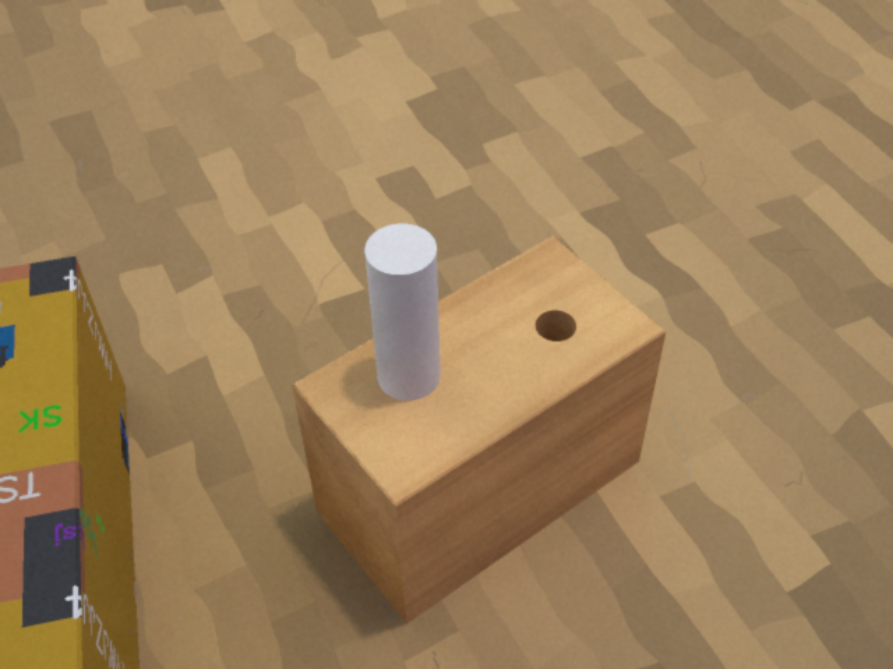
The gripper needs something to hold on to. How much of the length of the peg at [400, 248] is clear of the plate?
approx. 0.043 metres
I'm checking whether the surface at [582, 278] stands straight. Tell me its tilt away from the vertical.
approx. 90°
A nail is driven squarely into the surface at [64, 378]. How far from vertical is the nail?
approx. 0°
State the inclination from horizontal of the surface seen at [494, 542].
approx. 90°
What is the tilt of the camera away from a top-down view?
approx. 40°
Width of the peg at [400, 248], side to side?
approx. 0.015 metres
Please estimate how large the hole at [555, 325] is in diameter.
approx. 0.010 metres
